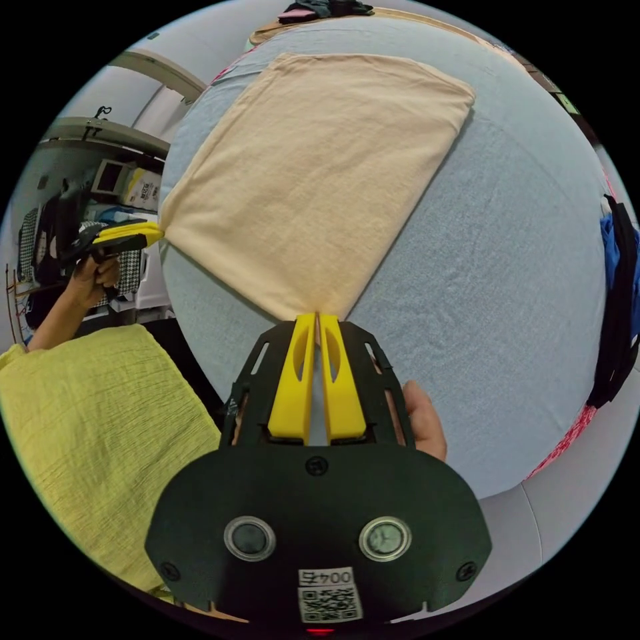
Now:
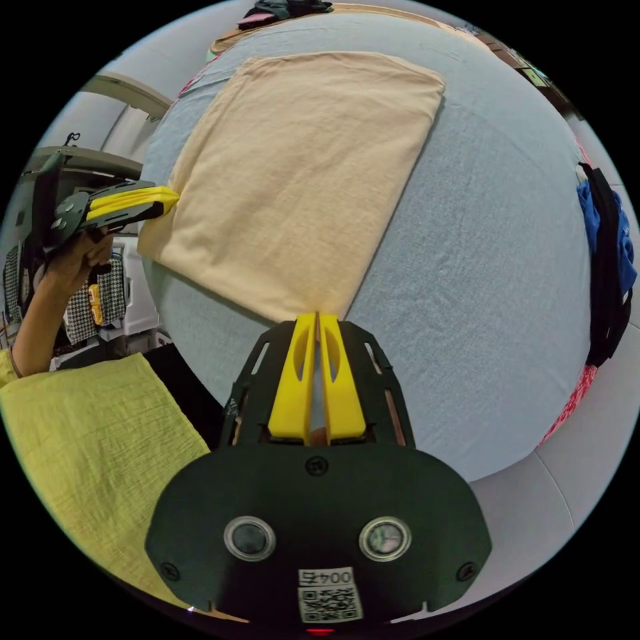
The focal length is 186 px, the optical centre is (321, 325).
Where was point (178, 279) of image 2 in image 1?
[189, 262]
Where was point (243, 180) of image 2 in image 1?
[260, 174]
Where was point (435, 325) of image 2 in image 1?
[435, 342]
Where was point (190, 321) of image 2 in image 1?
[196, 305]
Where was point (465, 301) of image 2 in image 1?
[470, 322]
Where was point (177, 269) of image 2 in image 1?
[189, 252]
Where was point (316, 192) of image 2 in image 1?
[329, 192]
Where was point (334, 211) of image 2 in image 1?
[345, 214]
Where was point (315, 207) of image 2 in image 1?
[326, 207]
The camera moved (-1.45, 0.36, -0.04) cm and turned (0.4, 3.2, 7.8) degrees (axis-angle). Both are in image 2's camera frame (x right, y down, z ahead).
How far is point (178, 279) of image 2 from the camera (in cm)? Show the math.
In image 1: (189, 262)
Lens distortion: too large to triangulate
Estimated depth ≈ 24.3 cm
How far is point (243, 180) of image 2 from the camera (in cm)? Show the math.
In image 1: (260, 174)
Lens distortion: too large to triangulate
Estimated depth ≈ 17.3 cm
